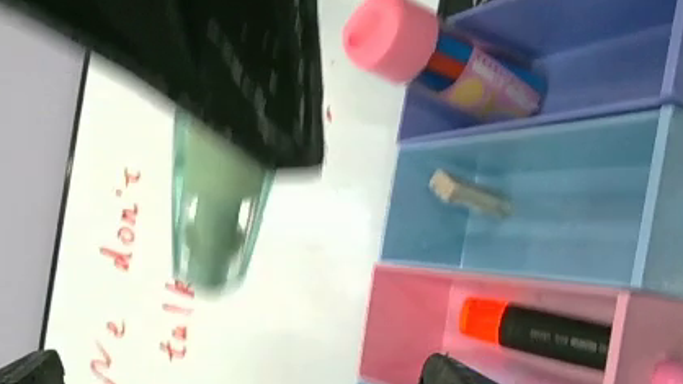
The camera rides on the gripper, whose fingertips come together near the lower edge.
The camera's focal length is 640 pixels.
Q: Are the gripper fingertips closer than 70 centimetres to the purple-blue translucent plastic bin at <659, 23>? Write 1 for yes and 0 for no.
A: 1
